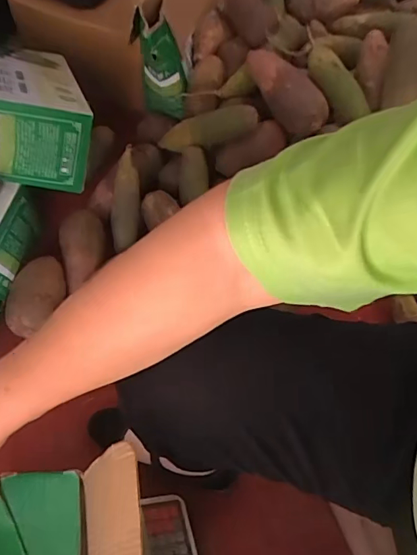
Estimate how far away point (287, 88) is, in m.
0.800
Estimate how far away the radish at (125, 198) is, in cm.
90.2
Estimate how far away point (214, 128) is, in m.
0.845
